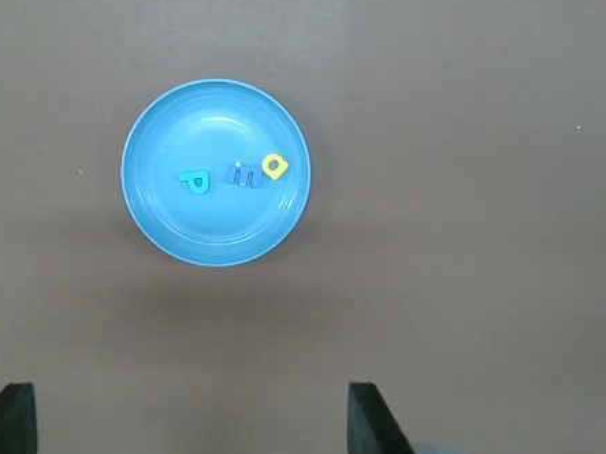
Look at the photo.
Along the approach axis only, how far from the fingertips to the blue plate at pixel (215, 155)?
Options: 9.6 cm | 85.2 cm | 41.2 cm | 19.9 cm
41.2 cm
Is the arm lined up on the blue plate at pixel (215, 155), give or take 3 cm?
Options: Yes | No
No
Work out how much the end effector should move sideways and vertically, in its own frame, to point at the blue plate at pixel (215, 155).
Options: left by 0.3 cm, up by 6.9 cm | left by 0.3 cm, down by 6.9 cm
left by 0.3 cm, up by 6.9 cm
